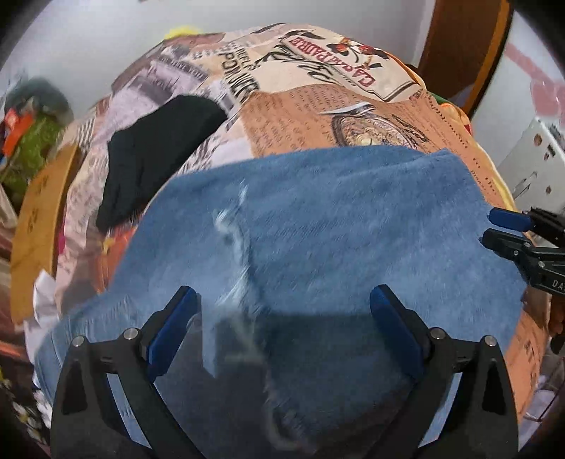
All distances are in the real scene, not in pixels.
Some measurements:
Can you measure the point at column 118, row 112 to the point at column 176, row 267?
0.501 m
What depth does the camera see the point at column 389, row 60 at?
0.351 m
Please identify which of the point at column 185, row 311 and the point at column 118, row 112 is nearest the camera.
The point at column 185, row 311
Roughly how far is the point at column 396, row 78 from the point at column 322, row 264 in the actual scene?
0.449 m
Which is at less depth: the point at column 396, row 78 or the point at column 176, row 267?
The point at column 176, row 267
